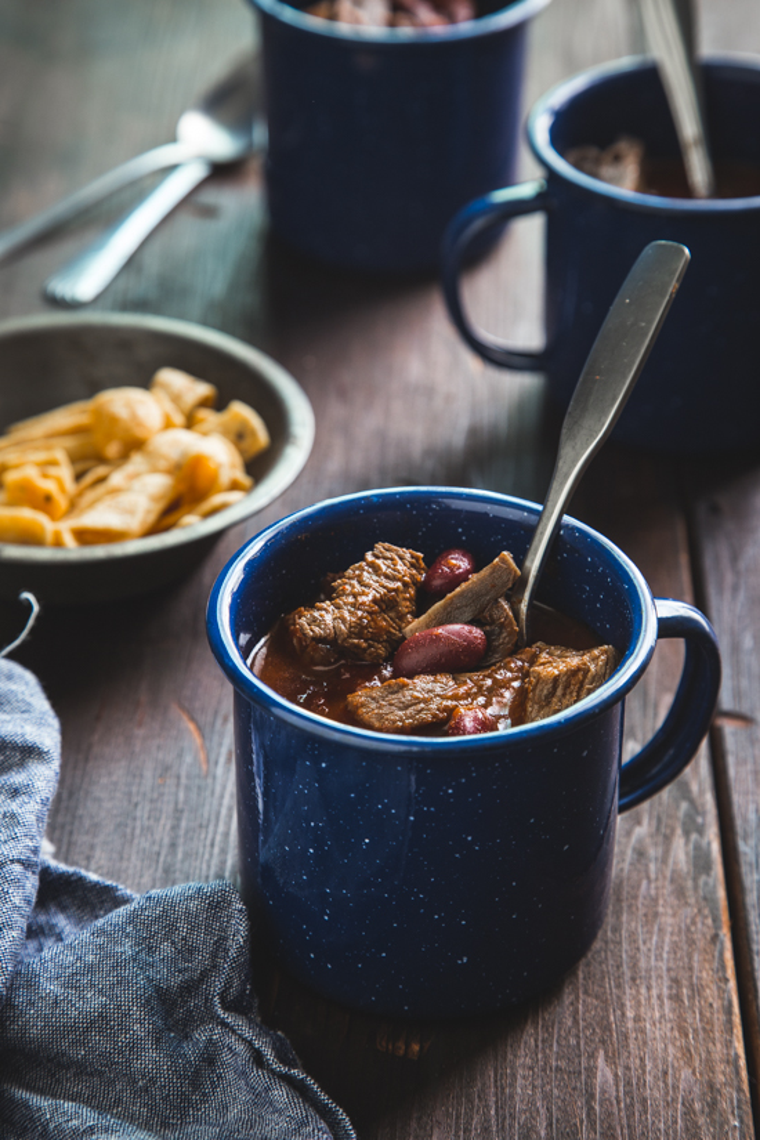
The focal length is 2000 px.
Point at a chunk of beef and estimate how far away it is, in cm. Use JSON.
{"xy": [487, 691], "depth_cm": 38.5}
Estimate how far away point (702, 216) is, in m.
0.503
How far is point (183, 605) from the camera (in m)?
0.499
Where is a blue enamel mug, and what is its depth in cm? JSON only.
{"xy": [444, 807], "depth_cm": 34.9}
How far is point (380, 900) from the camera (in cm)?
36.1
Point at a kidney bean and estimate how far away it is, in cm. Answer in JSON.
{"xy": [440, 651], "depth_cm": 38.9}
